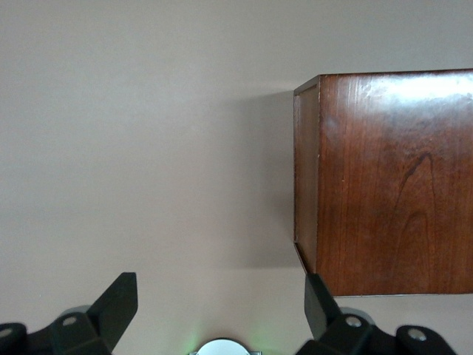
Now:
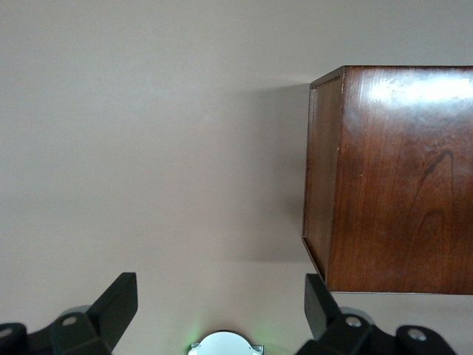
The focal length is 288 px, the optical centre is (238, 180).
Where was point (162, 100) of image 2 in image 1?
[149, 113]
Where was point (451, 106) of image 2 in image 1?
[426, 109]
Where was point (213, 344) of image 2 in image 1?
[212, 352]
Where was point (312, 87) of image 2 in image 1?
[295, 94]
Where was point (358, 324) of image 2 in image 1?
on the gripper
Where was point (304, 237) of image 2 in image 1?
[296, 242]
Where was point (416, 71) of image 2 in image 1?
[390, 77]
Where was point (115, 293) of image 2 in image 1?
on the gripper
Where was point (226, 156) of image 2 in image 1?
[214, 165]
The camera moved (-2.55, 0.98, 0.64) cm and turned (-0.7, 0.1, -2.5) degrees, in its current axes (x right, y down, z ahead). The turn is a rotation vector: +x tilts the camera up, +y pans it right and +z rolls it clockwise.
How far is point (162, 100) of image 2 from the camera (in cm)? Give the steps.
Same point in image 1: (149, 113)
Lens distortion: small
With the camera's turn undone = (149, 113) rotated by (0.7, -0.1, 2.5) degrees = (151, 105)
Shift in x = 151 - 162 = -11 px
Pixels from centre = 151 - 238 = -87 px
Depth = (focal length · move right - pixels from centre · move ahead) / shift = (288 · (-2.55) - (-87) · 0.64) / (-11) = (-734.4 - (-55.68)) / (-11) = -678.72 / (-11) = 61.7 cm
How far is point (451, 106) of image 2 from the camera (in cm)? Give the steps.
Same point in image 1: (426, 109)
Lens distortion: small
With the camera's turn undone = (426, 109) rotated by (0.7, -0.1, 2.5) degrees = (429, 114)
Shift in x = 429 - 451 = -22 px
Pixels from centre = 429 - 238 = 191 px
Depth = (focal length · move right - pixels from centre · move ahead) / shift = (288 · (-2.55) - 191 · 0.64) / (-22) = (-734.4 - 122.24) / (-22) = -856.64 / (-22) = 38.9 cm
